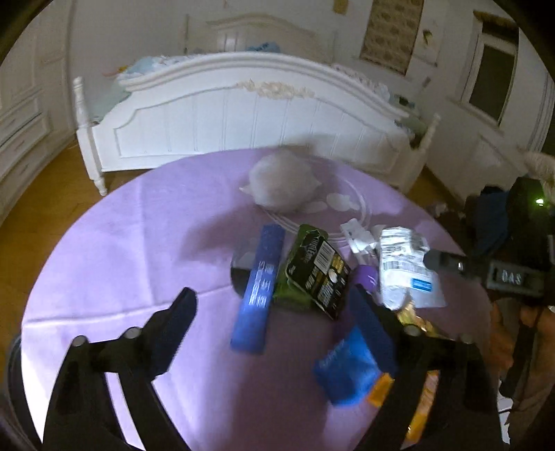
pixel of the silver foil pouch: (402, 267)
long blue wrapper in frame: Yes.
white bed footboard in view: Yes.
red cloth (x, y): Not in the image.
purple cloth pixel: (121, 250)
